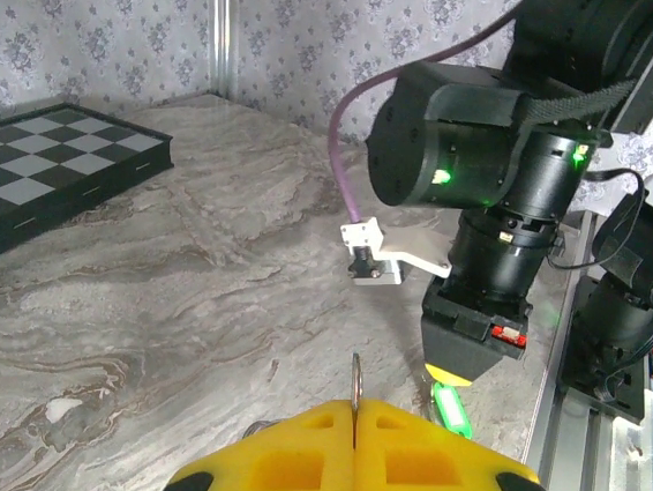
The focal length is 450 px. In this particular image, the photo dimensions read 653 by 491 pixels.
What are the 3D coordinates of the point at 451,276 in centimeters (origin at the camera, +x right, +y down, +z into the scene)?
(8.0, 2.0, 28.5)

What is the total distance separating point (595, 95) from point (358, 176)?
0.48 m

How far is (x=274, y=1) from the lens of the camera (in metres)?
0.83

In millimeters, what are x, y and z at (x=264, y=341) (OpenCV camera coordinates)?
(-52, 82, 387)

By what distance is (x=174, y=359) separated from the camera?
0.36 metres

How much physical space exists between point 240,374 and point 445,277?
17.9cm

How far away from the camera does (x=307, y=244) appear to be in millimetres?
513

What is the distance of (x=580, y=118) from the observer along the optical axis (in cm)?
21.8

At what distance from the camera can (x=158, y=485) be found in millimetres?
278

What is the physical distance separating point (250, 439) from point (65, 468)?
0.28 meters

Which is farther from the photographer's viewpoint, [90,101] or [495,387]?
[90,101]

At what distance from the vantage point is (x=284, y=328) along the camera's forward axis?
402 millimetres

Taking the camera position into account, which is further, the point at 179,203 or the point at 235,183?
the point at 235,183

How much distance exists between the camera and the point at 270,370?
36.2cm

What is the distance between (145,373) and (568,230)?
1.866 ft

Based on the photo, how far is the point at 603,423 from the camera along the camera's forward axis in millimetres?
359

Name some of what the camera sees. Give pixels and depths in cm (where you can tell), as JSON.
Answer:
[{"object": "tag", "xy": [448, 407], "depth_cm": 33.1}, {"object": "thin silvery key", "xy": [357, 381]}]

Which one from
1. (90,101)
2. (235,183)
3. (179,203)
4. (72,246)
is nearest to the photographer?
(72,246)
